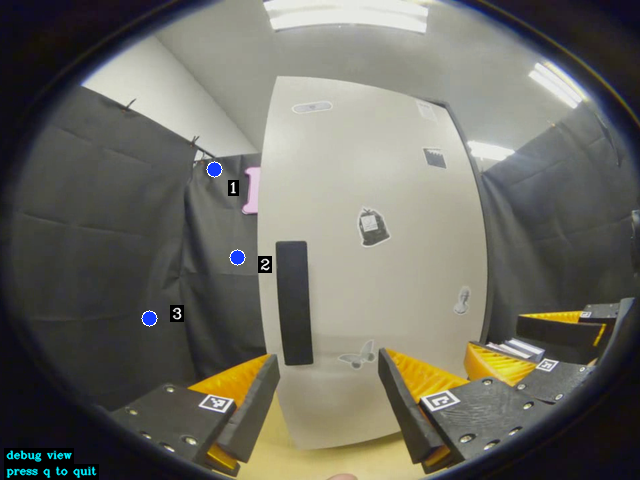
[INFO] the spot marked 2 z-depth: 936 millimetres.
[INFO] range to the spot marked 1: 1119 millimetres.
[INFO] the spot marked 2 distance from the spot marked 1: 664 millimetres.
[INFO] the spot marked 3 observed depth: 628 millimetres.
